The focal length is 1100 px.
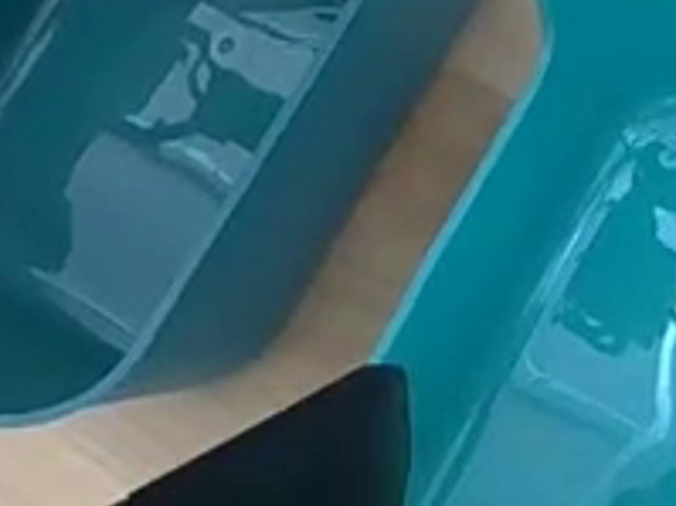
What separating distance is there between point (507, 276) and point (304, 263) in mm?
53

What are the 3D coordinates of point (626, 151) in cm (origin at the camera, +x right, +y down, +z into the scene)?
(7.5, -2.7, 28.1)

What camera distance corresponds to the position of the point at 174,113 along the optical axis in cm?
33.4

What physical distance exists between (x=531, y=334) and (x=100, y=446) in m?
0.123

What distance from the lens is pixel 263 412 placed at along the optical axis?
310 millimetres

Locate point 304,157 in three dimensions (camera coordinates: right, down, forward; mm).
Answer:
(-6, -21, 253)

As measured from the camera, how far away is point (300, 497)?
81mm

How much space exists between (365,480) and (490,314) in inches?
7.40

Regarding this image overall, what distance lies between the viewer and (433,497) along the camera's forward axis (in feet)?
0.932

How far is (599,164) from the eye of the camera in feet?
0.921

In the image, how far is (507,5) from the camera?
1.011ft

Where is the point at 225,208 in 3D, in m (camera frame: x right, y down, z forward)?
(-0.021, -0.009, 0.235)

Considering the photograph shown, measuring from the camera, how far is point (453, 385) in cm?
27.7

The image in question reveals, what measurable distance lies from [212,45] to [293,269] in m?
0.084

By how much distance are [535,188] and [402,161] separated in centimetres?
5.4

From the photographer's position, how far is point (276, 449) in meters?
0.087

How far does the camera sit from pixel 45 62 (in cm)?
35.2
